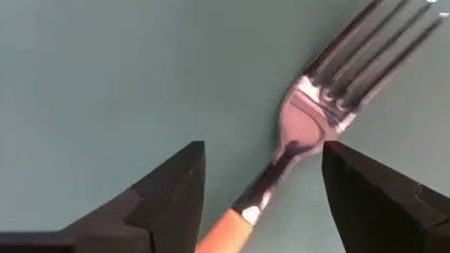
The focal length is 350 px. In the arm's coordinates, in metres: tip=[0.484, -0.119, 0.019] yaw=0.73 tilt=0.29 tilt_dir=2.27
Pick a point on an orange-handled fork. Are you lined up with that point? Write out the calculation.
Orange-handled fork: at (322, 128)
Going straight down, the gripper lands at: (268, 147)
Gap right in the image ~ 0.019 m
Gap up in the image ~ 0.007 m
Image right, in the arm's axes = (cos(yaw), sin(yaw)) = (cos(0.73), sin(0.73)) = (0.745, 0.667)
Image up, in the arm's axes = (-sin(yaw), cos(yaw)) = (-0.667, 0.745)
Move = gap right * image right + gap up * image up = 0.019 * (0.745, 0.667) + 0.007 * (-0.667, 0.745) = (0.009, 0.018) m
Goal = tip + move = (0.484, -0.119) + (0.009, 0.018) = (0.493, -0.101) m
Distance to move = sqrt(0.009**2 + 0.018**2) = 0.02012 m
Lined up (within 0.02 m)? 0.02012 >= 0.02, so no
